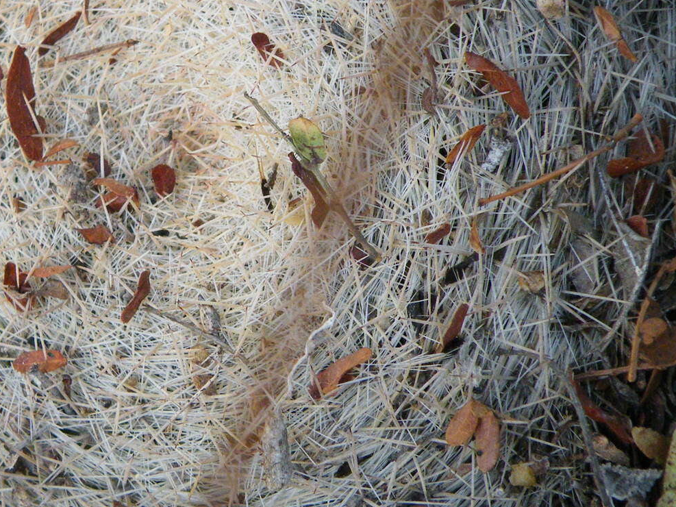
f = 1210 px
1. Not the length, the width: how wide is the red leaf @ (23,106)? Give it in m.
The red leaf @ (23,106): about 0.003 metres.
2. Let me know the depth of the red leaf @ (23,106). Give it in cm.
Somewhere near 14.6 centimetres.
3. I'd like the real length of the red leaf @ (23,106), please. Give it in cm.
Somewhere around 1.4 centimetres.
